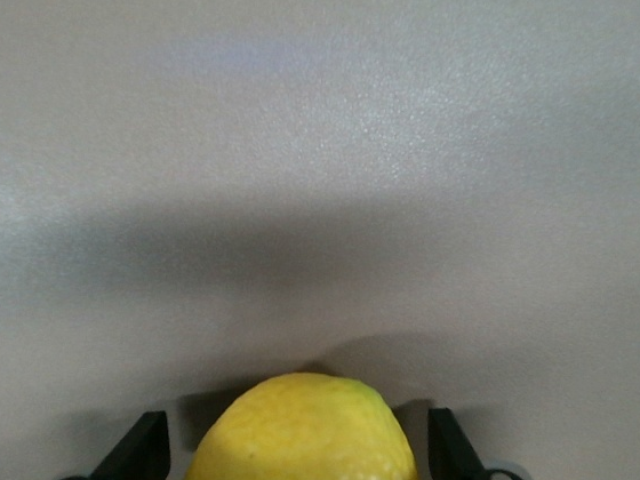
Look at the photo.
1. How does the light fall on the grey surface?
The light is soft and uneven, with a pale sheen near the top and blurry shadows lower down.
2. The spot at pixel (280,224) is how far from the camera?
13.8 centimeters
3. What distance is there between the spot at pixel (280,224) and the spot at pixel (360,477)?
7.4 centimeters
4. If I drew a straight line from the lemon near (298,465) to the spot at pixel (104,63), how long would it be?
12.4 centimeters
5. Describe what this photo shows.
A yellow, lemon-like fruit sits at the bottom edge between two black gripper fingers. Behind it is a plain greyish surface with soft shadows and a faint sheen, and nothing else is on it.
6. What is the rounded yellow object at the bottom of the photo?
It looks like a lemon.
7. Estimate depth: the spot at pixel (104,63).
13.2 centimeters
